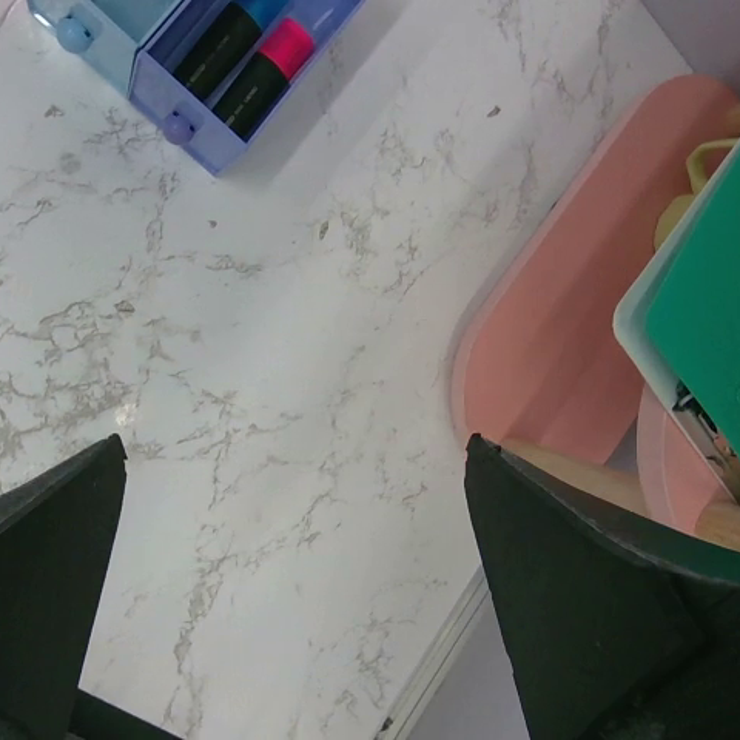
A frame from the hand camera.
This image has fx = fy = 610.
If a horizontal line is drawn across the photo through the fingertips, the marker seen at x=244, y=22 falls above it.
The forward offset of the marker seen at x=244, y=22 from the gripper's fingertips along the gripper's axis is 341 millimeters.
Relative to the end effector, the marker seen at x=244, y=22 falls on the left.
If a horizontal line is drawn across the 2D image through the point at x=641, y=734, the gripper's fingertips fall above it.
